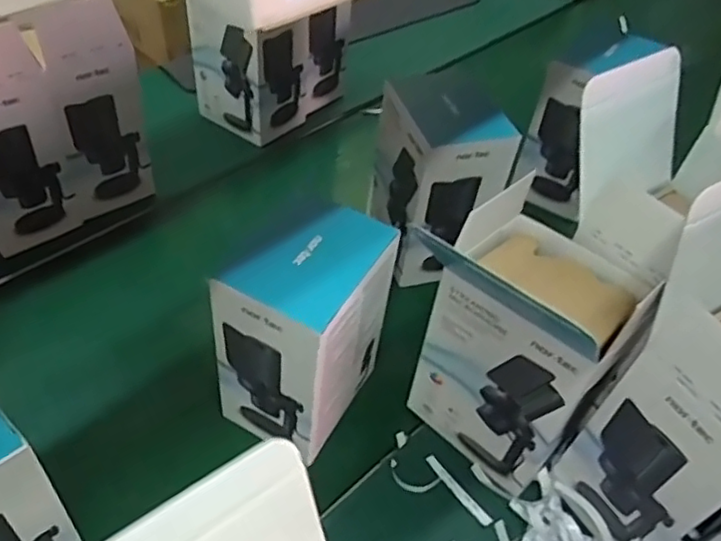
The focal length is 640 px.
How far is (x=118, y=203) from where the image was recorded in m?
0.90

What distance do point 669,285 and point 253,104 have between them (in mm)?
698

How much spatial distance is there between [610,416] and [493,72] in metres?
1.22

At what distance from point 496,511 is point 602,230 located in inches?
11.77

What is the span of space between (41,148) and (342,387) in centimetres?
47.6

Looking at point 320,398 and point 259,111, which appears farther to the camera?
point 259,111

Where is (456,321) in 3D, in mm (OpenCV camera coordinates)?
(88, 47, 596)

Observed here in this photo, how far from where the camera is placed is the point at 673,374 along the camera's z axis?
508 mm

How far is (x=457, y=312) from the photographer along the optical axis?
588 mm

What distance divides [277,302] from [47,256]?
47.1 cm

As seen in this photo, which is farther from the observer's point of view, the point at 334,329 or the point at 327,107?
the point at 327,107

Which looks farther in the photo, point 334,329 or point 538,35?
point 538,35

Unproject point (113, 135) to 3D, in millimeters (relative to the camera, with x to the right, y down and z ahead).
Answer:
(-330, -181, 832)

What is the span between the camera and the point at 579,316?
0.58m

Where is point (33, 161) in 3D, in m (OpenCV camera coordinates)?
(-0.413, -0.138, 0.781)

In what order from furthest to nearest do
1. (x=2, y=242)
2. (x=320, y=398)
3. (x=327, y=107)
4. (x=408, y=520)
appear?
(x=327, y=107), (x=2, y=242), (x=408, y=520), (x=320, y=398)

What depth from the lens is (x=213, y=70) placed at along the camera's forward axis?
3.327 ft

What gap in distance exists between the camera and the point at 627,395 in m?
0.56

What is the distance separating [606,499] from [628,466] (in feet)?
0.20

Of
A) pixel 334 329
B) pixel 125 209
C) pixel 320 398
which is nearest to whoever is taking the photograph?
pixel 334 329

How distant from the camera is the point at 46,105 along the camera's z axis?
28.69 inches

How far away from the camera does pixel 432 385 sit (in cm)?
67.9

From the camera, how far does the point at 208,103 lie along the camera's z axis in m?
1.06
